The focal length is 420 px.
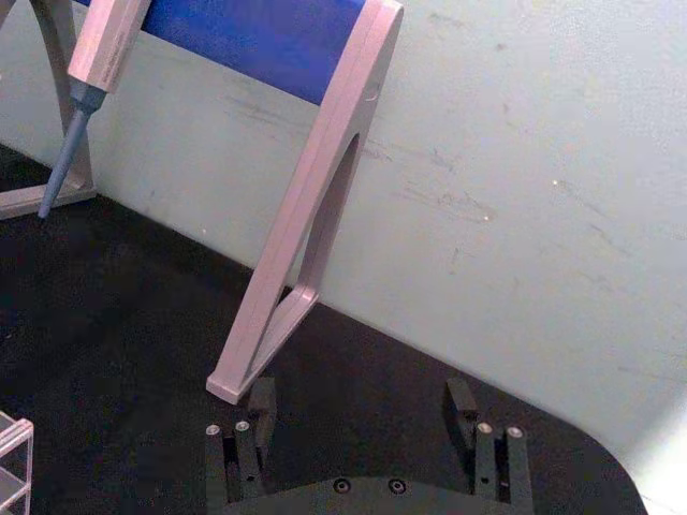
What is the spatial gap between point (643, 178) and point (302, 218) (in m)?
0.28

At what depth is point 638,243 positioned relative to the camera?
0.36 m

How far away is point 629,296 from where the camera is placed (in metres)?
0.37

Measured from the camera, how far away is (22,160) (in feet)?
1.60

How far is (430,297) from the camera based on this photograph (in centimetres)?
42.2

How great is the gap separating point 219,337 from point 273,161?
0.18 metres

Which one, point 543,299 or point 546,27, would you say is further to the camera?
point 543,299

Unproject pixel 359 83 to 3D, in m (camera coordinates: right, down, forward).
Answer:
(0.011, -0.103, 0.249)

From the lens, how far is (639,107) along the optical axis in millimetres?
324

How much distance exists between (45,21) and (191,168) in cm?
16.7

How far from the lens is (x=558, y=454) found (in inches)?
14.81

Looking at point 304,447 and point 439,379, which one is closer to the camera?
point 304,447

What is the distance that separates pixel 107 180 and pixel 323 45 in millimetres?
347

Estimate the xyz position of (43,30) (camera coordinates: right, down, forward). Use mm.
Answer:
(-250, -192, 353)

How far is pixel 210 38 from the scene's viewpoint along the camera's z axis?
0.887 feet

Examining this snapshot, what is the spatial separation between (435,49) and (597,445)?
398 mm

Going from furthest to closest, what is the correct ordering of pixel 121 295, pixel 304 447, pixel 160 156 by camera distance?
pixel 160 156 > pixel 121 295 > pixel 304 447

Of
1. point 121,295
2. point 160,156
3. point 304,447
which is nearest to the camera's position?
point 304,447

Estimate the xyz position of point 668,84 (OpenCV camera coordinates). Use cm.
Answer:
(24.5, -13.0, 31.4)

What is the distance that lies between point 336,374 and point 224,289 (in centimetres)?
14.0

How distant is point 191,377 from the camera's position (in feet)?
1.00

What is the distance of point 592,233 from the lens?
36.3 centimetres

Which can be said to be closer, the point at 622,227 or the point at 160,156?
the point at 622,227
